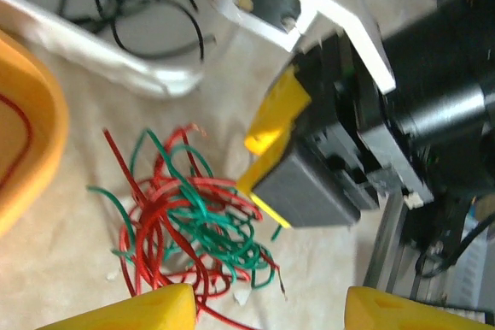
In this image, should the gripper shift left or right to narrow the gap between itself and the orange bin located at x=32, y=104?
A. left B. right
A.
In the picture, would the orange bin located at x=32, y=104 be moved right or left to get to the white tray located at x=160, y=29?
A. right B. left
A.
In the image, should the white tray located at x=160, y=29 move up or down to reach the orange bin located at x=32, y=104?
A. up B. down
B.
